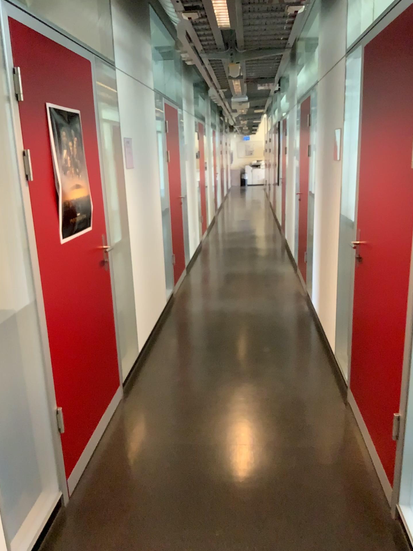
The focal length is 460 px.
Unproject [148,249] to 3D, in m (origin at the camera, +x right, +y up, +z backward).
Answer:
(-0.52, 0.23, -4.13)

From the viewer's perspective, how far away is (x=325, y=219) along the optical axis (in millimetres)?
3856

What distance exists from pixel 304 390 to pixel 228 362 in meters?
0.69

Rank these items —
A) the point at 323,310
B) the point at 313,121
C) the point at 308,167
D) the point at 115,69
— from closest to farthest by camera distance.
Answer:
the point at 115,69 → the point at 323,310 → the point at 313,121 → the point at 308,167

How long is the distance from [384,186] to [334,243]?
1407mm

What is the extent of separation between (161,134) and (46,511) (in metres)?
3.62

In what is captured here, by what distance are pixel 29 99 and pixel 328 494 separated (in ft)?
7.19

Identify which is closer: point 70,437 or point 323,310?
point 70,437

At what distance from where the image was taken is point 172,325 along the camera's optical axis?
4.41m

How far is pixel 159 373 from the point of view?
3.47m

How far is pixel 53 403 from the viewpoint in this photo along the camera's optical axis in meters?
2.01

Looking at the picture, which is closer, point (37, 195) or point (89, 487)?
point (37, 195)

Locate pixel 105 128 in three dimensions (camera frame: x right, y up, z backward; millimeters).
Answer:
(-682, 991, -3099)

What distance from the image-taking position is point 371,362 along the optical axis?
2.28 m

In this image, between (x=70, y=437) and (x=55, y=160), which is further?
(x=70, y=437)

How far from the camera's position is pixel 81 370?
7.92 feet

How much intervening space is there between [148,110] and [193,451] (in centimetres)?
288

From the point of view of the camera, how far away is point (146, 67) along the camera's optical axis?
3.91 metres

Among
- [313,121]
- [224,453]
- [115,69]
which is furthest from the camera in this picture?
[313,121]

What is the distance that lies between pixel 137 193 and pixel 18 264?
81.2 inches

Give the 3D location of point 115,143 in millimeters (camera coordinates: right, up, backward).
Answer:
(-636, 928, -3239)

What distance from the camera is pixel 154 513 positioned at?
2.11 m

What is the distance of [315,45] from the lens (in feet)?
12.9
